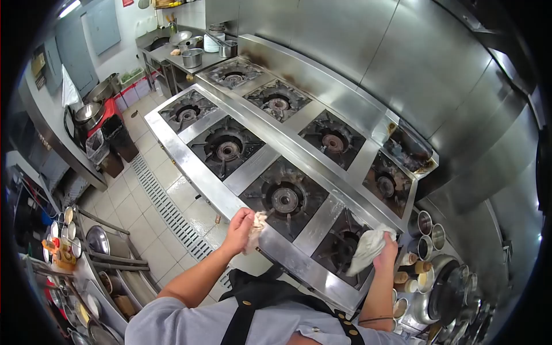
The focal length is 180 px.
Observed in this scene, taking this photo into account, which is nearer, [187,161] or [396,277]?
[396,277]

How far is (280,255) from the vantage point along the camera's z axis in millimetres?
664

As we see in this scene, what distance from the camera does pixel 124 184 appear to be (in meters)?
1.434

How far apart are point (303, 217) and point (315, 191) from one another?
132 mm

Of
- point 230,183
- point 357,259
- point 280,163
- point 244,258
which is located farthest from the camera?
point 244,258

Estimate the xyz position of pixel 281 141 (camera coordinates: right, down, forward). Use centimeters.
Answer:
(1.1, -14.6, 89.5)

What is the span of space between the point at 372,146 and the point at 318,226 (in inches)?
22.13

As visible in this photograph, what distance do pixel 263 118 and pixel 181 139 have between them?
46.6 centimetres

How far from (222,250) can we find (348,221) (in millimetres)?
585

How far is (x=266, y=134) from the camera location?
917 mm

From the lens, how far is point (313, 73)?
1017mm

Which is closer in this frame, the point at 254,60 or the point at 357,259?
the point at 357,259

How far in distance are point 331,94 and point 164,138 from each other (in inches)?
40.89

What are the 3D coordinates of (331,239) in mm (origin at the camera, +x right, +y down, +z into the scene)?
(229, 306, 721)

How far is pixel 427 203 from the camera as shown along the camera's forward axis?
2.773 ft

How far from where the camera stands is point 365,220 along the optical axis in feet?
2.546

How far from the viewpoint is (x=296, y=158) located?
2.882ft

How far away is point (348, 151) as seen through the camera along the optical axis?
2.878ft

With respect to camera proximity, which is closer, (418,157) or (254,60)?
(418,157)

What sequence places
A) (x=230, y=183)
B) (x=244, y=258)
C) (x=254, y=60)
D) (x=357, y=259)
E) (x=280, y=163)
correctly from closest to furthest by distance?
(x=357, y=259), (x=230, y=183), (x=280, y=163), (x=254, y=60), (x=244, y=258)

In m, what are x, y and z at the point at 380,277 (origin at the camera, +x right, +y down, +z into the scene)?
(0.314, 0.333, 0.410)

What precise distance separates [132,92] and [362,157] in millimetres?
3131

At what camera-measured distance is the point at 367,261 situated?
0.500 metres
